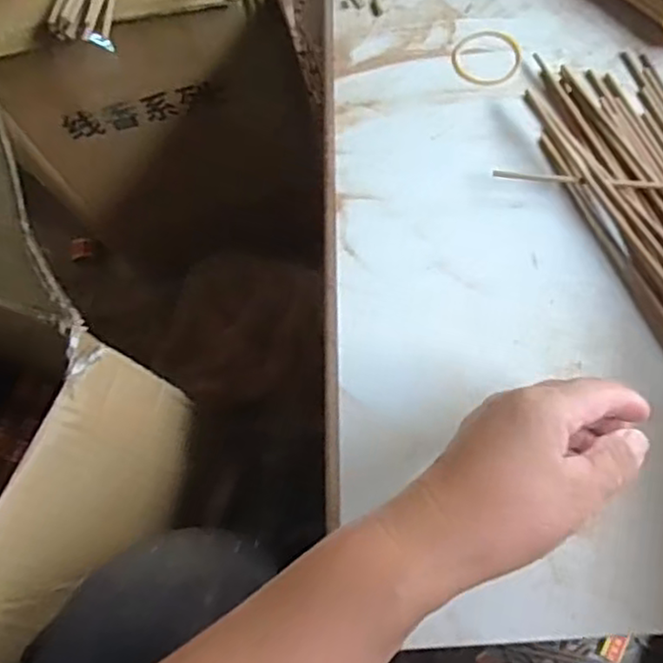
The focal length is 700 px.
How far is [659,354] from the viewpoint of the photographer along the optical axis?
36.4cm

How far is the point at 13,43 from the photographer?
0.56 m

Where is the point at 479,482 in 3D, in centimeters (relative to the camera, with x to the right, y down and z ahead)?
(5.8, 5.8, 26.6)

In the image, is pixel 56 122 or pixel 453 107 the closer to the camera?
pixel 453 107

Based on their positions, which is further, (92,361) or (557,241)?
(92,361)

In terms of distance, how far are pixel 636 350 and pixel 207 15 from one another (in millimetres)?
433

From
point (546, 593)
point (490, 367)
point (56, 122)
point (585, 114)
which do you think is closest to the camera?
point (546, 593)

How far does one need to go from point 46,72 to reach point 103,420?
310 millimetres

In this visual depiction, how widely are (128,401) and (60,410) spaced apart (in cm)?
4.8

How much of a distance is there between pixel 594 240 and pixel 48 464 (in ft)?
1.11

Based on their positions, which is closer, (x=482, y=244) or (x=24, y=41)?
(x=482, y=244)

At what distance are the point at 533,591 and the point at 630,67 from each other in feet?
1.08

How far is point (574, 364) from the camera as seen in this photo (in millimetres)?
369

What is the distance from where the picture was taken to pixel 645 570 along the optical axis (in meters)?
0.34

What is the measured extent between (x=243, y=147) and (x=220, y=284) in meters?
0.18

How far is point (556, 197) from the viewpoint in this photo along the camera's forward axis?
1.320 ft

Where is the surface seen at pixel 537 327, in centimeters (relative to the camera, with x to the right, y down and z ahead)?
(11.6, -0.3, 38.0)

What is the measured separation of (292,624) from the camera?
0.865 feet

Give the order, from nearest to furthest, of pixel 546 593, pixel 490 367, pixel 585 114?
pixel 546 593 → pixel 490 367 → pixel 585 114

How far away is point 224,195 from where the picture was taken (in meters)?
0.75

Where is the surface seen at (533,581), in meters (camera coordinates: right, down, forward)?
(0.099, 0.122, 0.337)

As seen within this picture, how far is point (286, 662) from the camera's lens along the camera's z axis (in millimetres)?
261

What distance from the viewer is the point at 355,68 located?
0.46 meters
